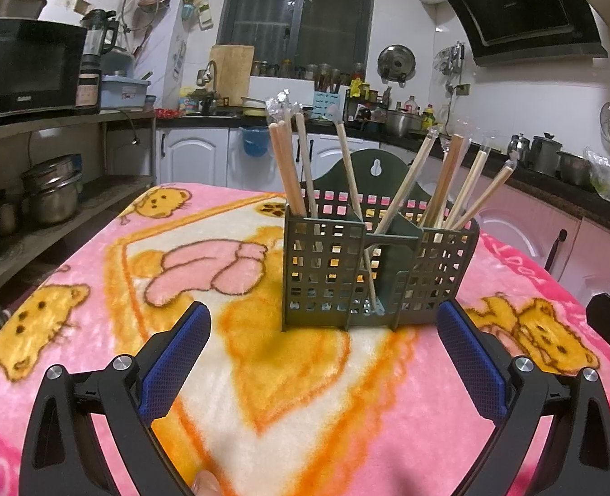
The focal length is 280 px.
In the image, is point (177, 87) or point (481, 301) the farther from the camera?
point (177, 87)

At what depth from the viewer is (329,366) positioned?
21.4 cm

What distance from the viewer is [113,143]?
1.25 m

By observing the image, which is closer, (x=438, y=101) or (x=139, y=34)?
(x=139, y=34)

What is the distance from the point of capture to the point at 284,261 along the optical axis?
22.2cm

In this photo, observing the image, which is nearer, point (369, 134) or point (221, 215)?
point (221, 215)

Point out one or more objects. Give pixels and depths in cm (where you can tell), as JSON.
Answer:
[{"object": "pink cartoon blanket", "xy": [275, 394], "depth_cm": 18.4}, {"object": "microwave", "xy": [26, 70]}, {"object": "dark green slotted utensil holder", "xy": [365, 273], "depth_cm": 23.3}]

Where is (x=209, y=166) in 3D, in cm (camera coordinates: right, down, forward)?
(-52.1, -43.2, 140.0)

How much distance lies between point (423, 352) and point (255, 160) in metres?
1.36

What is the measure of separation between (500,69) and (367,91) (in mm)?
943

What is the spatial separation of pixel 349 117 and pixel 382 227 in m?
1.75

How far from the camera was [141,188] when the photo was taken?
1216mm

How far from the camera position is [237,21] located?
5.261ft

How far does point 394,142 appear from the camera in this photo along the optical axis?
4.036 ft

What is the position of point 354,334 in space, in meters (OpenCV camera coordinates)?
(0.046, 0.081, 0.250)

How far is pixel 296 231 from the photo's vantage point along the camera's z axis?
213 millimetres

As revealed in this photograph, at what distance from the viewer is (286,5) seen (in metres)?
1.56

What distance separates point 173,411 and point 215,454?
0.04 metres
